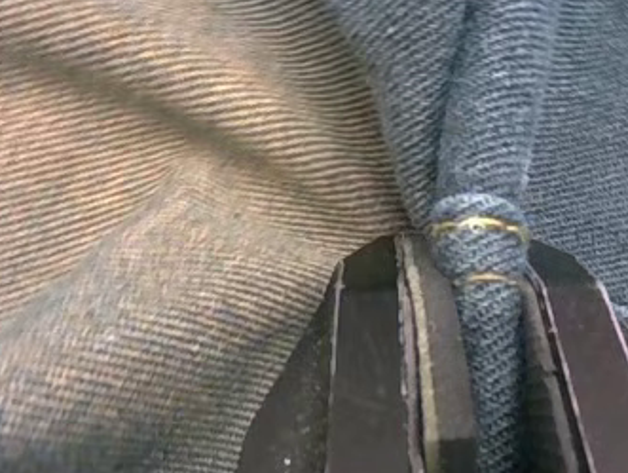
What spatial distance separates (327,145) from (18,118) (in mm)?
41

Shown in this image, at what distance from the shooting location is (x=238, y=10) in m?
0.107

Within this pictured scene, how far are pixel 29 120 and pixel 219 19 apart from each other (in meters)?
0.028

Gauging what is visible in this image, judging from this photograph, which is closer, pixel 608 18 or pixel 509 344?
pixel 509 344

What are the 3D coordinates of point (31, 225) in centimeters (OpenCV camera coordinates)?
(-3.5, -0.2, 10.0)

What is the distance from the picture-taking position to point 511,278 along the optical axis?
0.247ft

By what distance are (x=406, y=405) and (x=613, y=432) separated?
17 millimetres

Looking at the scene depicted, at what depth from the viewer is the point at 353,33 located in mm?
95

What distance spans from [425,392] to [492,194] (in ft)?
0.083

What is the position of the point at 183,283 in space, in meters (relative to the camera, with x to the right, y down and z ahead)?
(-0.015, 0.005, 0.091)

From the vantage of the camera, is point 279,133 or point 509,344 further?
point 279,133

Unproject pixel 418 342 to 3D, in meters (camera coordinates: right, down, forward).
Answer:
(0.010, 0.010, 0.069)

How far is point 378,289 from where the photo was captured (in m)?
0.074

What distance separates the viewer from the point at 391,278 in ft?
0.246

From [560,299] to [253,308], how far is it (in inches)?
1.41

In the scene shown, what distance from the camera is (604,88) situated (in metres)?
0.101

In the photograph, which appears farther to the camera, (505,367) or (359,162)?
(359,162)

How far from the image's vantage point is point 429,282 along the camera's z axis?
0.075 m

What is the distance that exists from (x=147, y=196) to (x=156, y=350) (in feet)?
0.082

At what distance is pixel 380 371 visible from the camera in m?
0.066

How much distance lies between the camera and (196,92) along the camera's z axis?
0.101 meters
